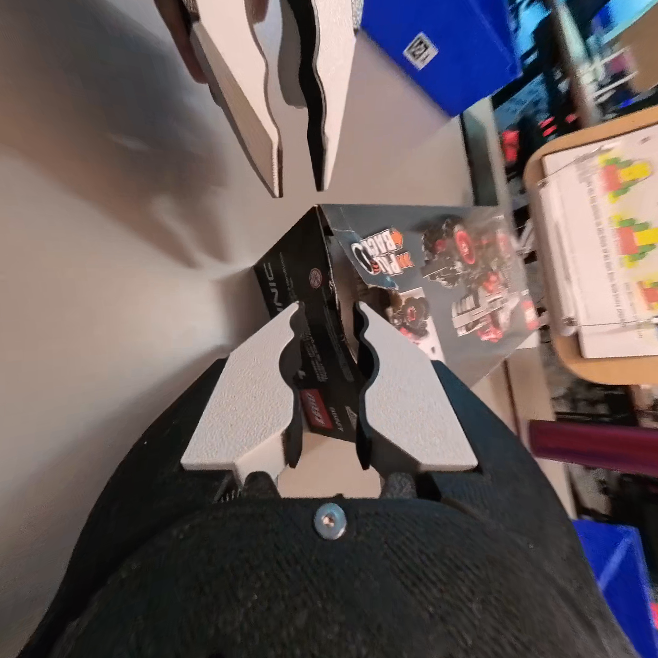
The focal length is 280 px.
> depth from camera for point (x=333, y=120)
13.5 centimeters
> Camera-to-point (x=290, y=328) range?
10.9 centimeters
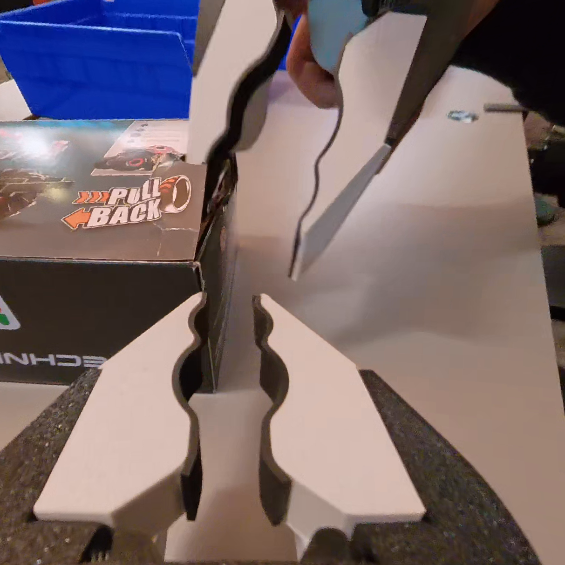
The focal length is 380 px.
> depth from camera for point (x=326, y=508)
6.1 centimeters
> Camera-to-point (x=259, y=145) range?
44.8 centimeters
